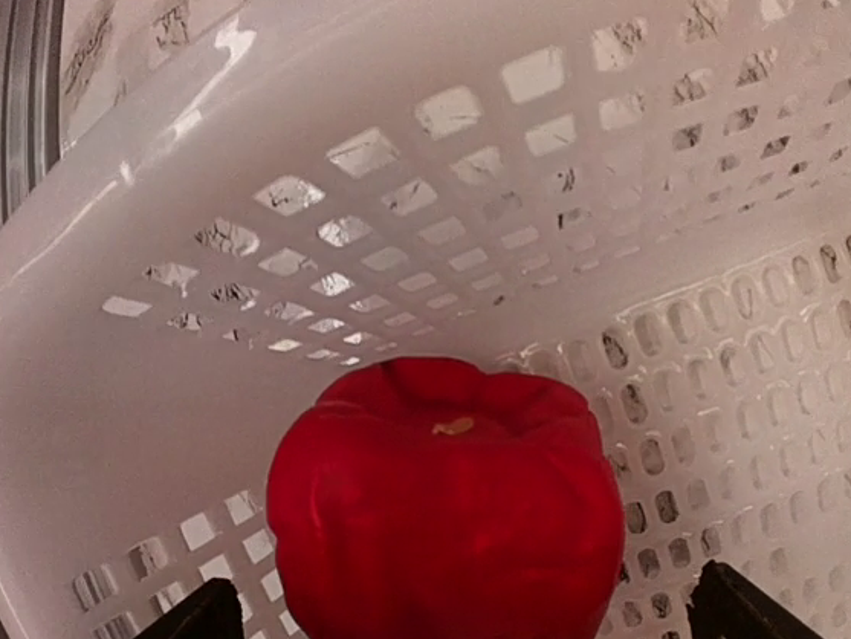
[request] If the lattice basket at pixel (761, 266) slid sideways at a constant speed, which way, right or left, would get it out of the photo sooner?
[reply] right
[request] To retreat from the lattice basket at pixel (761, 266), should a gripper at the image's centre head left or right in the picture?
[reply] left
